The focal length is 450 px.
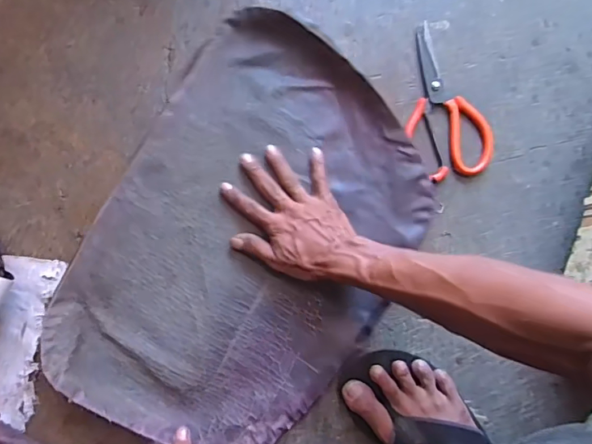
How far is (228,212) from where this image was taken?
0.558m

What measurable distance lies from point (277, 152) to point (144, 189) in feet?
0.566

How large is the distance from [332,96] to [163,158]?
228 mm

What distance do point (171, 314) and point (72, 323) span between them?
0.119 m

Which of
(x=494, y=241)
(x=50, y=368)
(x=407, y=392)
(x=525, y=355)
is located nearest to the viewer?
(x=525, y=355)

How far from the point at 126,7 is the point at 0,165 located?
0.269m

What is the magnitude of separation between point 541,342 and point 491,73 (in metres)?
0.375

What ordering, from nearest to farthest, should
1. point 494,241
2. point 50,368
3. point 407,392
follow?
point 50,368 → point 407,392 → point 494,241

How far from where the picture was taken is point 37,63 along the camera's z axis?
0.560 meters

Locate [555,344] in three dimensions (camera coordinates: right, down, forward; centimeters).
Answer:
(18.5, 9.0, 36.1)

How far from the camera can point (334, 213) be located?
54.8 cm

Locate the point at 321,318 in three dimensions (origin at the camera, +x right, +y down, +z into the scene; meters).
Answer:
(0.026, 0.120, 0.562)

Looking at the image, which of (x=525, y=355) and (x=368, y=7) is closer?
(x=525, y=355)

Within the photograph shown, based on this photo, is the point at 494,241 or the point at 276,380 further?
the point at 494,241

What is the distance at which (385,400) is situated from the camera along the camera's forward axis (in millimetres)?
542

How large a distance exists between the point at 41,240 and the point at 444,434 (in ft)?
1.753

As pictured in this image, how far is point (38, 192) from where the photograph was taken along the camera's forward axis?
54.2cm

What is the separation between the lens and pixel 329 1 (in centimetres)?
60.8

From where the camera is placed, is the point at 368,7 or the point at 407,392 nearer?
the point at 407,392

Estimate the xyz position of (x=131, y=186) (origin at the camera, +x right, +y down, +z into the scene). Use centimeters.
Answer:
(-20.9, -4.4, 54.7)

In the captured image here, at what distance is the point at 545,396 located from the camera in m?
0.597

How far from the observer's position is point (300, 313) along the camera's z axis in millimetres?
562

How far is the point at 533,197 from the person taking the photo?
2.023 feet
